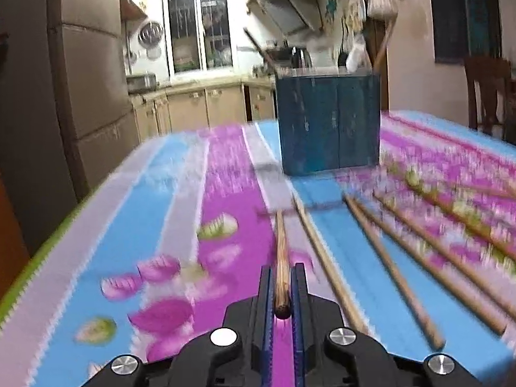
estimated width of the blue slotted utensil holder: 14.6 centimeters
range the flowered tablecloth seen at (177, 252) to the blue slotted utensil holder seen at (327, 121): 25.8 centimeters
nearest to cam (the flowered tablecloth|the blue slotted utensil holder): The flowered tablecloth
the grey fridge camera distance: 68.7 centimeters
